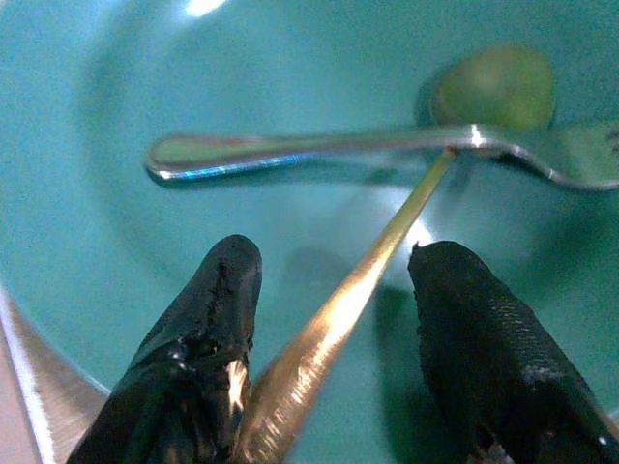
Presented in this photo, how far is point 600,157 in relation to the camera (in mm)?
109

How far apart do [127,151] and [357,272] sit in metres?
0.09

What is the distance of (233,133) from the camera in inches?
5.15

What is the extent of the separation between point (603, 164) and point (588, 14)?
50 mm

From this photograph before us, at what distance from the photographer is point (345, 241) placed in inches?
4.57

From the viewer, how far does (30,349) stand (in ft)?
0.36

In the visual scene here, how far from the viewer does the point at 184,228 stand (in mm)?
120

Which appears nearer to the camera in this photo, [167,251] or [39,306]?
[39,306]

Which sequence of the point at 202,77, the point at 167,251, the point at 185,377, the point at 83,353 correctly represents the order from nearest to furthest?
the point at 185,377, the point at 83,353, the point at 167,251, the point at 202,77

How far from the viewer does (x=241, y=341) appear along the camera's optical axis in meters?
0.07

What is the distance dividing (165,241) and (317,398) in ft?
0.21

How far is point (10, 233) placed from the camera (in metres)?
0.10

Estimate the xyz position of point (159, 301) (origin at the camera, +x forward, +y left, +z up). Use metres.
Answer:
(0.105, 0.040, -0.020)

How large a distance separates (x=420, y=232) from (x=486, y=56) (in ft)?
0.21

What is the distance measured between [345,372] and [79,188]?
9.3 centimetres

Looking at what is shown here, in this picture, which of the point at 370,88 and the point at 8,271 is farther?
the point at 370,88

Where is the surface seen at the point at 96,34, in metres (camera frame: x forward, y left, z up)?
(0.132, 0.072, 0.065)

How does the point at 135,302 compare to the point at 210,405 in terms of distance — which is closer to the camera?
the point at 210,405

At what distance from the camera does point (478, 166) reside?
0.12 meters

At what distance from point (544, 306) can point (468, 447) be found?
4.6 centimetres

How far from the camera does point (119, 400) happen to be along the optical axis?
5.7 centimetres

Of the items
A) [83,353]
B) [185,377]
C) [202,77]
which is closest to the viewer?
[185,377]

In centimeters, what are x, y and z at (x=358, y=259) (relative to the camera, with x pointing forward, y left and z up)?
(11.3, -1.4, -0.9)
